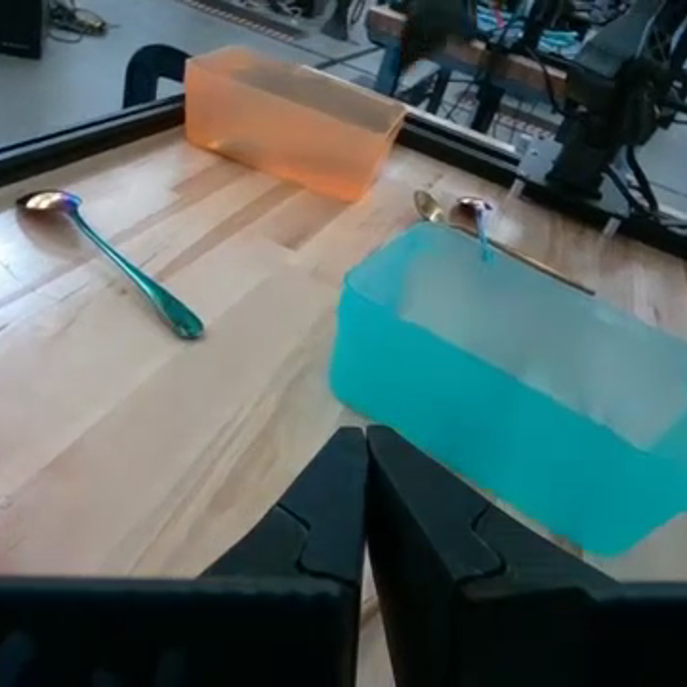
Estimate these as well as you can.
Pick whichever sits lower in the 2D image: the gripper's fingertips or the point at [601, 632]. the point at [601, 632]
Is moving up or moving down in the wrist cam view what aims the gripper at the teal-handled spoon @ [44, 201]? up
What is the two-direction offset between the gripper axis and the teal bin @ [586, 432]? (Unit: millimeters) 104 to the right; 66 down
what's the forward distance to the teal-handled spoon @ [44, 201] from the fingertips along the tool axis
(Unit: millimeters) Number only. 301
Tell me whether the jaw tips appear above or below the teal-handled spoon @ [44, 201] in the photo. below
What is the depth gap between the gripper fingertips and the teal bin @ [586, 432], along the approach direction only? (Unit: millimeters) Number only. 136
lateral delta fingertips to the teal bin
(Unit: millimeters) 104 to the right
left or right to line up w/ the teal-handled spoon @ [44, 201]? left
